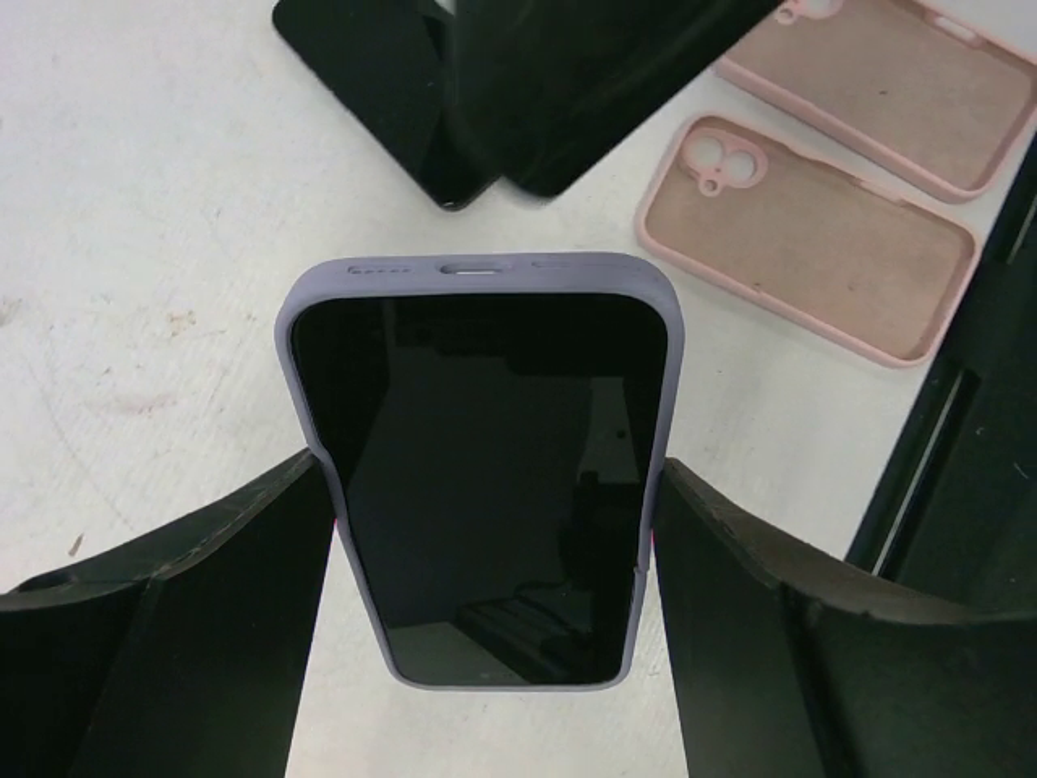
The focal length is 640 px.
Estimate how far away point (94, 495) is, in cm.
32.1
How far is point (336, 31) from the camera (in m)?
0.326
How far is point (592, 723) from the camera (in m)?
0.300
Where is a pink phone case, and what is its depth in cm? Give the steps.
Position in the image: (747, 211)
Edge pixels: (659, 168), (953, 309)
Apparent span = sqrt((953 - 659)^2 + (309 - 168)^2) = 326 px
Physical span ≈ 15.3 cm
Distance from the camera = focal length * physical span / apparent span = 640 * 15.3 / 326 = 30.0 cm
